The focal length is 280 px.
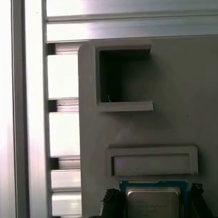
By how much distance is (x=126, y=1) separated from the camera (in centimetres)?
19.5

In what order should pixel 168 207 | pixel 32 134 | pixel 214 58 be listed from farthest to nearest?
1. pixel 32 134
2. pixel 214 58
3. pixel 168 207

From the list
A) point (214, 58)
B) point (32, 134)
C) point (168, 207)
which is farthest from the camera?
point (32, 134)

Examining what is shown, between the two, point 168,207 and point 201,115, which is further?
point 201,115

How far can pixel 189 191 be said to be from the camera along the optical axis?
147 mm

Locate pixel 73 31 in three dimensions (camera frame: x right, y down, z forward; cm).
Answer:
(-2.5, -5.5, 19.9)

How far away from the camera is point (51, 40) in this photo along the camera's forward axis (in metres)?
0.201

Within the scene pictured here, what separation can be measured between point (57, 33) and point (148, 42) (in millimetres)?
77

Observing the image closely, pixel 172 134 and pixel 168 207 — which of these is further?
pixel 172 134

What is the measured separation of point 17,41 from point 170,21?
4.31 inches

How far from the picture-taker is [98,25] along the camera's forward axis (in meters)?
0.197

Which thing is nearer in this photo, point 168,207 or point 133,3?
point 168,207

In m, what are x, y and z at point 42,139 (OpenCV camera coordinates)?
(-0.046, 0.021, 0.203)

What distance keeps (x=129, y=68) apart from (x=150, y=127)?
0.139ft

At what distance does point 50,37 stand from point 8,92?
4.8 centimetres

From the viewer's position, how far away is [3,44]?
0.665 feet

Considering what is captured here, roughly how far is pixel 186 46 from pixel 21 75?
0.118 metres

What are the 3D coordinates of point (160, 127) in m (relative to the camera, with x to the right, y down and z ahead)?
(0.034, 0.012, 0.187)

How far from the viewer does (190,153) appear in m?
0.176

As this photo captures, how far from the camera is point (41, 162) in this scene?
203 mm

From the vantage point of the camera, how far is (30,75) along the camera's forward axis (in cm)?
20.3

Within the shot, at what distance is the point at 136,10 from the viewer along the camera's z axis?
19.4 centimetres

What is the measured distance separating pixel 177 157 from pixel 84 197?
6.9 cm
